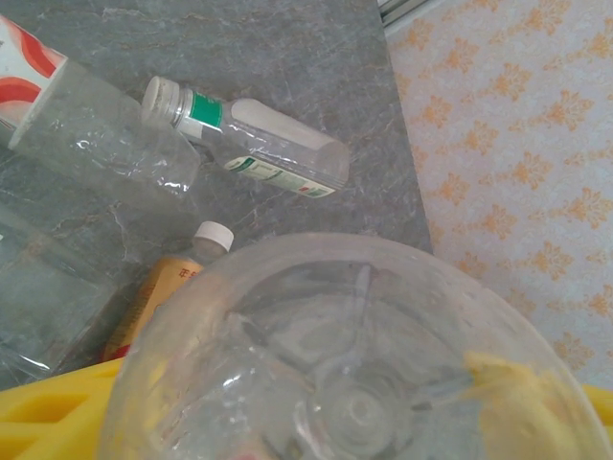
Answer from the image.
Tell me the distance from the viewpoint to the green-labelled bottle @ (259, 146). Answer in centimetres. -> The camera is separated from the green-labelled bottle @ (259, 146) by 33 cm.
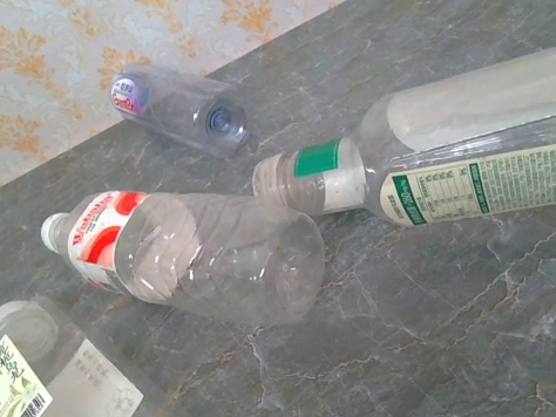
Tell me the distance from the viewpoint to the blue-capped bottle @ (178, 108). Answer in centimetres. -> The camera is separated from the blue-capped bottle @ (178, 108) by 35 cm.
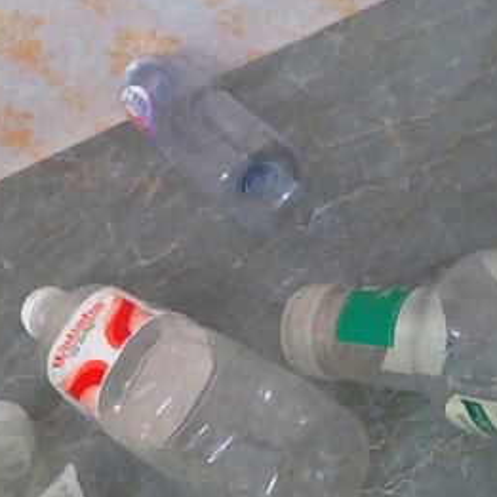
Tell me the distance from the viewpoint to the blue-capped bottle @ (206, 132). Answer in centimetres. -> The camera is separated from the blue-capped bottle @ (206, 132) by 41 cm.
